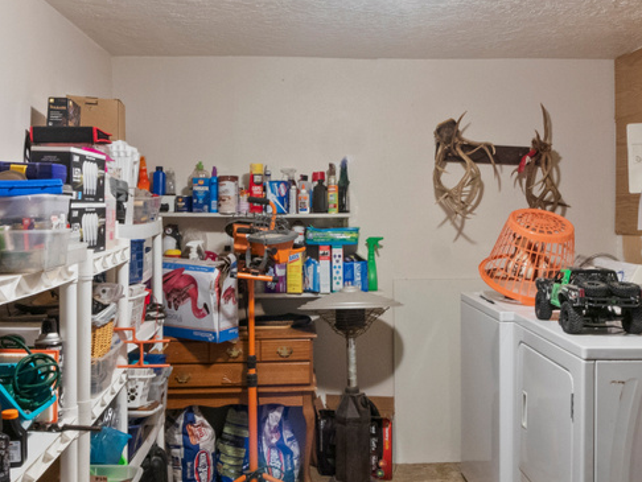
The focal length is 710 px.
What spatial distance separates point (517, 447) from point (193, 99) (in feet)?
7.90

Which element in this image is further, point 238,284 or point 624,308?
point 238,284

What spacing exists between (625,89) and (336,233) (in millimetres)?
1748

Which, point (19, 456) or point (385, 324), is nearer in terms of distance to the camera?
point (19, 456)

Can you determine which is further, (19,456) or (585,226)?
(585,226)

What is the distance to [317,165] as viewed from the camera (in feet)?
12.9

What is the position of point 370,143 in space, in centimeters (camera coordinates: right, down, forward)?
(28, -54, 394)

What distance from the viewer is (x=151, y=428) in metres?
3.18

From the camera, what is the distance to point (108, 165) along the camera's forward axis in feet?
8.17

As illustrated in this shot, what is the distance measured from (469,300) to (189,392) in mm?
1439

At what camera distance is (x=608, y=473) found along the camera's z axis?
237cm

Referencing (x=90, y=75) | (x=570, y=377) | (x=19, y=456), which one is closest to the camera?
(x=19, y=456)

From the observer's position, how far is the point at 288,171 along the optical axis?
3.89m

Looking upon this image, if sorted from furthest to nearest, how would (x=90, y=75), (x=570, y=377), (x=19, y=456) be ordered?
(x=90, y=75) > (x=570, y=377) > (x=19, y=456)

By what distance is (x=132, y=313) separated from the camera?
2889mm

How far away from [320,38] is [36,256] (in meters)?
2.26

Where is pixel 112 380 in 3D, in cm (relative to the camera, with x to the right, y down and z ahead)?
(-72, 48, 249)

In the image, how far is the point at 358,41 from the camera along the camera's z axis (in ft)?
11.6

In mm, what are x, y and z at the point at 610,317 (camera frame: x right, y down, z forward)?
(1040, 273, 2537)

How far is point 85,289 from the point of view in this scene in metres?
2.10

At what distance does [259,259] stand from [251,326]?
43cm

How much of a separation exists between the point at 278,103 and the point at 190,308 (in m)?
1.25

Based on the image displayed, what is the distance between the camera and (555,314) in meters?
2.92
